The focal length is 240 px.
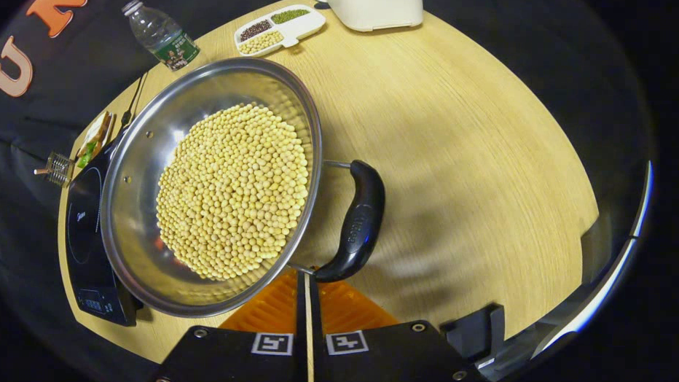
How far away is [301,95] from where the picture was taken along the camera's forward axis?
0.143m

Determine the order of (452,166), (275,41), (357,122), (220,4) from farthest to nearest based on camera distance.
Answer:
(220,4) > (275,41) > (357,122) > (452,166)

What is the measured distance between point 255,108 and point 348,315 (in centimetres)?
22.0

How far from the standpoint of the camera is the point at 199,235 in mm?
191

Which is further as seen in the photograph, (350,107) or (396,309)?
(350,107)

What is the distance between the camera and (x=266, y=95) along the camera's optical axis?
199 millimetres

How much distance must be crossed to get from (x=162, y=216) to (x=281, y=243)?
158mm

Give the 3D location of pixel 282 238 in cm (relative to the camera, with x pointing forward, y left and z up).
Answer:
(17.3, 4.3, -4.2)

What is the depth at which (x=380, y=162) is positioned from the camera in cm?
20.2

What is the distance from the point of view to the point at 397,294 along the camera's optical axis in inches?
6.48

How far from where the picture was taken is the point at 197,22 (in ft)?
1.233

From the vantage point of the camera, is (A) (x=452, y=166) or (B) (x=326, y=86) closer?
(A) (x=452, y=166)

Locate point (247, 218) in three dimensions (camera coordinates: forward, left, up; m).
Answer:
(0.186, 0.077, -0.028)

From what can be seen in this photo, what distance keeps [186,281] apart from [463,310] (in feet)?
0.798

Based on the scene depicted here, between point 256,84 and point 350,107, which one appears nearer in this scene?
point 256,84

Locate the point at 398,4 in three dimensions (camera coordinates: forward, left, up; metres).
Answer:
(0.205, -0.094, 0.270)

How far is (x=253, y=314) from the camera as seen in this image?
0.086 meters

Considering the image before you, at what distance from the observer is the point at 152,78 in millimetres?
364

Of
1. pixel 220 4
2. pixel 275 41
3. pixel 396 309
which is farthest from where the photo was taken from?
pixel 220 4

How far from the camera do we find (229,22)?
385mm

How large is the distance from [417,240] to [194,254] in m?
0.199

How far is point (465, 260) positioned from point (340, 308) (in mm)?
121

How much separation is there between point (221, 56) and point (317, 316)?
46.1 cm
